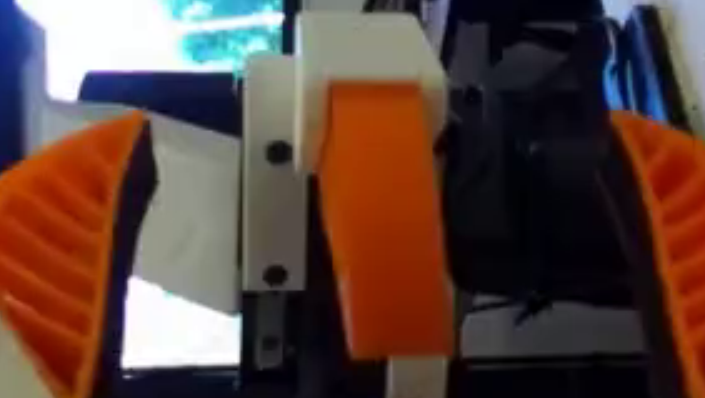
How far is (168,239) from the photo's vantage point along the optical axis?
0.314 meters

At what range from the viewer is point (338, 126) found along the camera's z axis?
0.663ft

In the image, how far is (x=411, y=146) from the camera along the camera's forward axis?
0.199 m

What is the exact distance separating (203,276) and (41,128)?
0.076 meters

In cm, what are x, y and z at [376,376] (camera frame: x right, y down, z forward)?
(0.7, 5.5, 29.4)

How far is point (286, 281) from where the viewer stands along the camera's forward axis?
0.930ft

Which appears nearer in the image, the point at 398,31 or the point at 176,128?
the point at 398,31

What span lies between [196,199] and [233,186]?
0.017 meters

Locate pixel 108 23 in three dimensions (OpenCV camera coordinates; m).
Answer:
(-0.849, -0.609, 3.141)

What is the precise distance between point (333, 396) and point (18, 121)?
14.0 cm

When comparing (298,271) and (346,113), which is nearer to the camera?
(346,113)

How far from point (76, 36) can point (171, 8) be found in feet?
1.108

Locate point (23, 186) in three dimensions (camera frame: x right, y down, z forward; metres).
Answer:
(-0.051, -0.002, 0.143)

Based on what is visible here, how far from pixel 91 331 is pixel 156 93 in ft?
0.737

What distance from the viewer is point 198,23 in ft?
10.325

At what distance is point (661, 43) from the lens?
441mm

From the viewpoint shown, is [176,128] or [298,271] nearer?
[298,271]

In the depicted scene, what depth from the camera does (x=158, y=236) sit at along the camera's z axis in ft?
1.032

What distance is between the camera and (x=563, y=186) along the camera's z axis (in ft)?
1.333

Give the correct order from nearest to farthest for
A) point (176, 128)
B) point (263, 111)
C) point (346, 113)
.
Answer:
point (346, 113) < point (263, 111) < point (176, 128)

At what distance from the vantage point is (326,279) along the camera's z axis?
11.01 inches

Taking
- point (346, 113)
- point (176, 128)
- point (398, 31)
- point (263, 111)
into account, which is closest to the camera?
point (346, 113)

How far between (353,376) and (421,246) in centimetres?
11.1
